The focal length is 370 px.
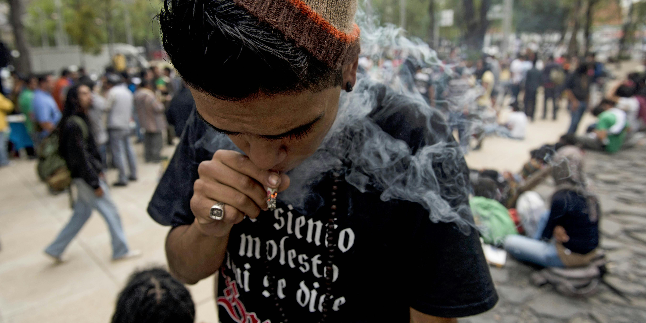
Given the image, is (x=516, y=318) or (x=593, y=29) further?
(x=593, y=29)

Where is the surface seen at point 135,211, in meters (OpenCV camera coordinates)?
(-2.73, 0.73, 5.39)

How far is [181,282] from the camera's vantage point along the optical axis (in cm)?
160

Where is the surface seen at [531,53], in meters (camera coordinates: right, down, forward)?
(7.76, -4.03, 13.76)

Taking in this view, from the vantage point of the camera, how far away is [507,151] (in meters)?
7.82

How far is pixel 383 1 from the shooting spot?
20.1m

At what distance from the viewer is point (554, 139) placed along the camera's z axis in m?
8.84

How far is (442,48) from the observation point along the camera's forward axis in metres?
6.57

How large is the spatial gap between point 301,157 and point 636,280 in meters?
4.37

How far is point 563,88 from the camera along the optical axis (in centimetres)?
1185

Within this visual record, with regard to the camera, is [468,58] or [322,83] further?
[468,58]

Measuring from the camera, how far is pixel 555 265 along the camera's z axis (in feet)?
12.0

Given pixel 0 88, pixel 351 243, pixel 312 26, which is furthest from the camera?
pixel 0 88

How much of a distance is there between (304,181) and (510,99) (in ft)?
48.7

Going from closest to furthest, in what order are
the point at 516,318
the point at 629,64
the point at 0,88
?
the point at 516,318 < the point at 0,88 < the point at 629,64

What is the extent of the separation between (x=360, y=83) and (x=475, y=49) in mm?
13756

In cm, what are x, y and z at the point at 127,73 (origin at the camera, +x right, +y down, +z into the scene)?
(-560, -251, 1058)

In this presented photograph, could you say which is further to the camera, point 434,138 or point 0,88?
point 0,88

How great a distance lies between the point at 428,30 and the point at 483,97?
2331cm

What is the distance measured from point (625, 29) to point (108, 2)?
37.8 metres

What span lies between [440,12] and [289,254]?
22.6m

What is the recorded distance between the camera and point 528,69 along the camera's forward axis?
1121 cm

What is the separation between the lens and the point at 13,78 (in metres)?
9.55
